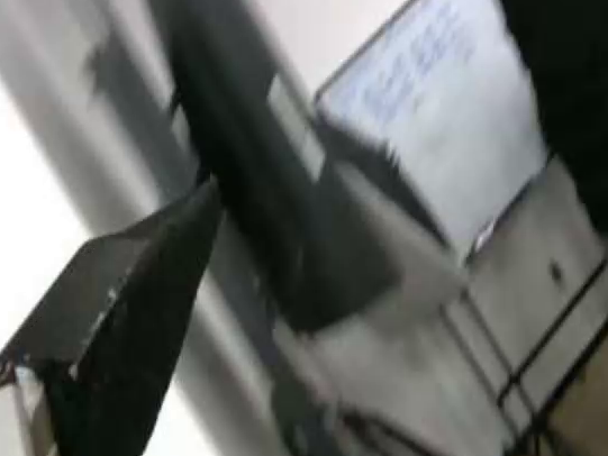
The z-distance from the camera to pixel [320, 82] is 2.7 m.
From where the picture was taken, pixel [51, 246] is about 0.6 m away.
Pixel [514, 265] lies at roughly 2.7 m from the camera.
The direct distance between pixel [596, 413] and pixel [425, 75] works out to 1.5 m.
